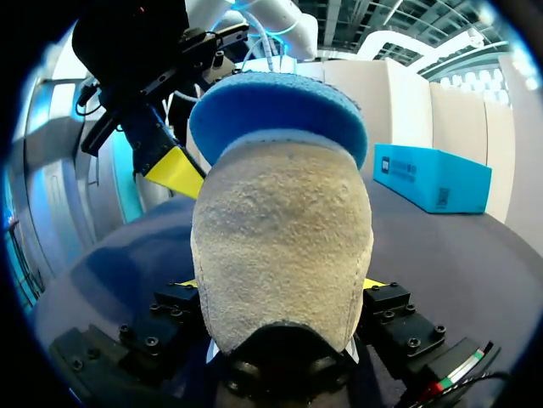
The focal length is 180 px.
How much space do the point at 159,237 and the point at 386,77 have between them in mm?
1979

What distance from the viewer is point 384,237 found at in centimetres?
22.5

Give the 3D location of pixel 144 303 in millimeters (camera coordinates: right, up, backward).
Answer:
(-129, -87, -111)

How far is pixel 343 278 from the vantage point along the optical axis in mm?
54

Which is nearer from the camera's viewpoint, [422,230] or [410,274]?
[410,274]

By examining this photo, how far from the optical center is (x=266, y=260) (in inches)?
1.99

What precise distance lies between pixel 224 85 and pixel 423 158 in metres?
0.435

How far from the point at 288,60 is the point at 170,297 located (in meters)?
1.900

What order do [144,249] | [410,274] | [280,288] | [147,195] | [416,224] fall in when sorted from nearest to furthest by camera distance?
[280,288] → [410,274] → [144,249] → [416,224] → [147,195]

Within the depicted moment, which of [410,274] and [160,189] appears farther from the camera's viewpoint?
[160,189]

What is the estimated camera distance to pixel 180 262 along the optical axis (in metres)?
0.178

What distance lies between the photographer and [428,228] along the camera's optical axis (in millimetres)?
238

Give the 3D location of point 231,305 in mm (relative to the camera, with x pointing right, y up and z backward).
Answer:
(-17, -32, -51)

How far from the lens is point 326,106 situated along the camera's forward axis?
5.3cm

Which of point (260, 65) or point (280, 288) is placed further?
point (260, 65)

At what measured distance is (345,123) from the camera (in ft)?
0.186

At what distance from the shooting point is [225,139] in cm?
6.6

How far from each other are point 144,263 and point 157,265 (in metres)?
0.022

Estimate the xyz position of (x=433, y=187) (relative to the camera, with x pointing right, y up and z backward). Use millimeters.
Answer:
(323, 47, -283)

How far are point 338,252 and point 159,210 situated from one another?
16.39 inches

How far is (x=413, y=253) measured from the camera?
18.0 centimetres

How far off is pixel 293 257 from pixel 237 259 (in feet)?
0.055

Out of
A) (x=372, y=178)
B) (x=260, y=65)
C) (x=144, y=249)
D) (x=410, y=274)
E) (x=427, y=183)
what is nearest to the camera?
(x=410, y=274)
